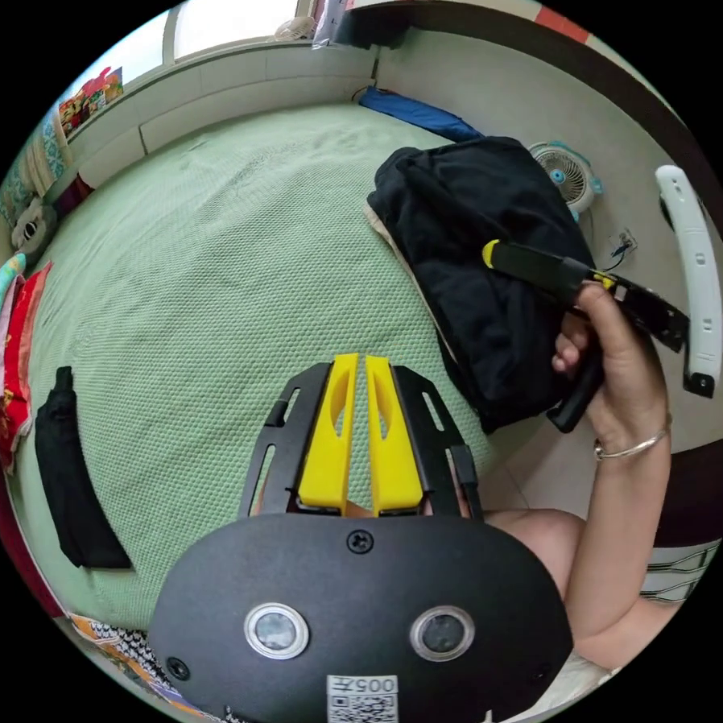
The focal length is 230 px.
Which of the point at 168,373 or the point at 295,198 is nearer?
the point at 168,373

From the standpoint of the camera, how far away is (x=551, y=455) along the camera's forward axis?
79.5 cm

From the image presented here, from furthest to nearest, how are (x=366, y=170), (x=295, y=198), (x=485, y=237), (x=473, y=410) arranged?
1. (x=366, y=170)
2. (x=295, y=198)
3. (x=473, y=410)
4. (x=485, y=237)

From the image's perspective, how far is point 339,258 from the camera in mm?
330

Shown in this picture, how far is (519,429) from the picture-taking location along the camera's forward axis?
28.5 centimetres

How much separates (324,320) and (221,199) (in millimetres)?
403

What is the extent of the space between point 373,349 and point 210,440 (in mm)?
235

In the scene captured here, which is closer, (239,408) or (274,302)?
(239,408)

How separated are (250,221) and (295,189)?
128mm

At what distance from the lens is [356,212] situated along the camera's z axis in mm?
371

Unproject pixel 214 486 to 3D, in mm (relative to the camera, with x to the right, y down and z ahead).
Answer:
(-178, 148, 214)

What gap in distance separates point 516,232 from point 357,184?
0.364 metres

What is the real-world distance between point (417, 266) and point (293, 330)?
0.175 metres

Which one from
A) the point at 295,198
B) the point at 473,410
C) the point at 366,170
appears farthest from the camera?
the point at 366,170

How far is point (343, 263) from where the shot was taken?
327mm

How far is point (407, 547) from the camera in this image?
4.3 cm

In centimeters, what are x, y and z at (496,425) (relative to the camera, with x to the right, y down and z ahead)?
(17.0, 7.9, 25.0)

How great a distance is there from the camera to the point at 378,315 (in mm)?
302

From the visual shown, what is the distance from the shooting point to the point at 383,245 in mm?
347

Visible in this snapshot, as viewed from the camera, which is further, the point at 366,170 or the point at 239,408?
the point at 366,170

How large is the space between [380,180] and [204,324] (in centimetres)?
33.8

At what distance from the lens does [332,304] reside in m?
0.301

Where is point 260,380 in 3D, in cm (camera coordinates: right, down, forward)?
(-12.4, 2.2, 26.2)
